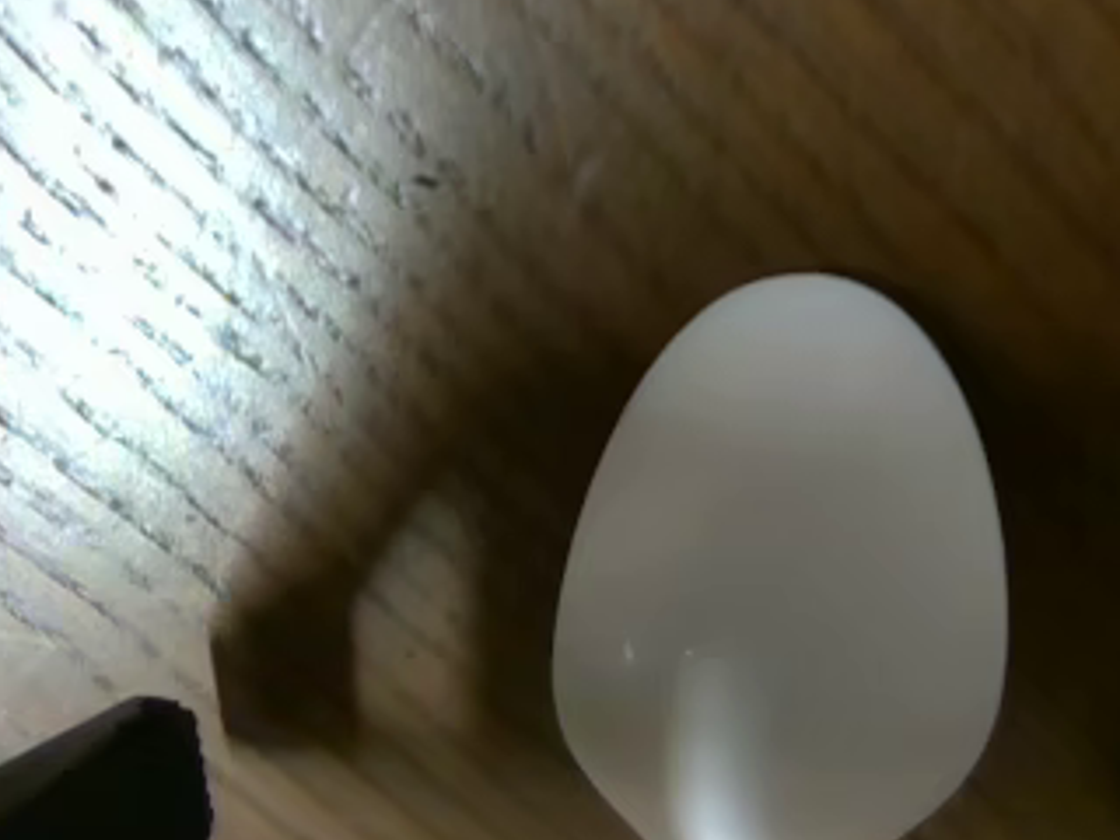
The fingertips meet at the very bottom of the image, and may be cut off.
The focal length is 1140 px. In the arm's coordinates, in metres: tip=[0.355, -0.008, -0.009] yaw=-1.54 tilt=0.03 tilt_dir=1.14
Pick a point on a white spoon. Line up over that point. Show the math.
White spoon: at (764, 621)
Going straight down, the gripper lands at: (666, 804)
Offset right in the picture ≈ 0.007 m
Offset up in the picture ≈ 0.023 m
Picture right, in the arm's axes = (cos(yaw), sin(yaw)) = (cos(-1.54), sin(-1.54)) = (0.031, -1.000)
Picture up, in the arm's axes = (-sin(yaw), cos(yaw)) = (1.000, 0.031)
Move = offset right × picture right + offset up × picture up = 0.007 × (0.031, -1.000) + 0.023 × (1.000, 0.031) = (0.023, -0.006) m
Target = tip + move = (0.355, -0.008) + (0.023, -0.006) = (0.378, -0.014) m
Distance to move = √(0.023² + (-0.006)²) = 0.024 m
Lined up before the move (within 0.02 m)? 0.024 ≥ 0.02, so no
